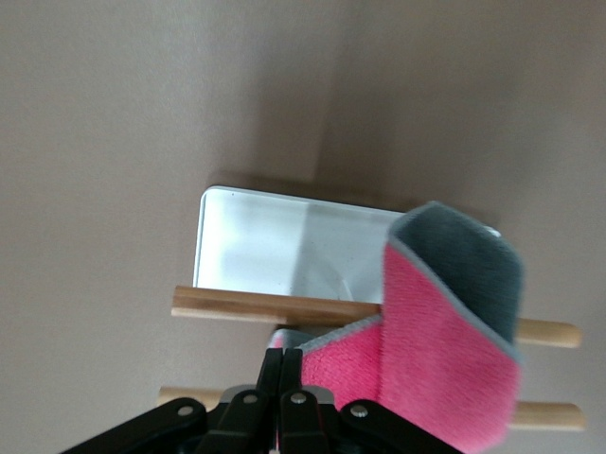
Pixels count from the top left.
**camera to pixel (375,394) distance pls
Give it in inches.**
Somewhere near 7.1 in.

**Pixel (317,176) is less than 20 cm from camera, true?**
no

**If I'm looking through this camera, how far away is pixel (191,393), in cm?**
17.5 cm or so.

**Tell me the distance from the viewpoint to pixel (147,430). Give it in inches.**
About 3.9 in.

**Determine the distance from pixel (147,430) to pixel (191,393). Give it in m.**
That's roughly 0.081 m.

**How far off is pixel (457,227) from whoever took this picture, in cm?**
Roughly 18.5 cm.

